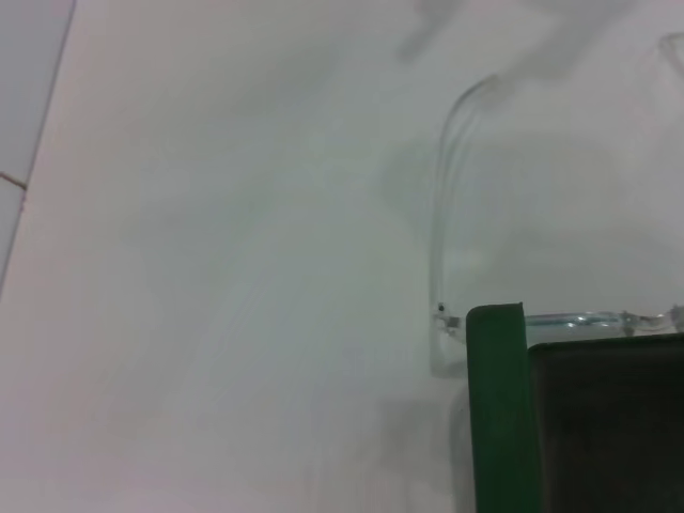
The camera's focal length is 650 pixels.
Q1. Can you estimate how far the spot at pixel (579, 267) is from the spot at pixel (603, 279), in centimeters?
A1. ~1.1 cm

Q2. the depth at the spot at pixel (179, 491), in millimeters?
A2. ~322 mm

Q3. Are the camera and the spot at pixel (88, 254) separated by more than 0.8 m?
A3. Nope

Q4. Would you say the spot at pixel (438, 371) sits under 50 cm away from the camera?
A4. Yep

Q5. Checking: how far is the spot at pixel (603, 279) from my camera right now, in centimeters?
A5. ~27.2 cm

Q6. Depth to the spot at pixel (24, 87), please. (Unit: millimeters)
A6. ~462 mm

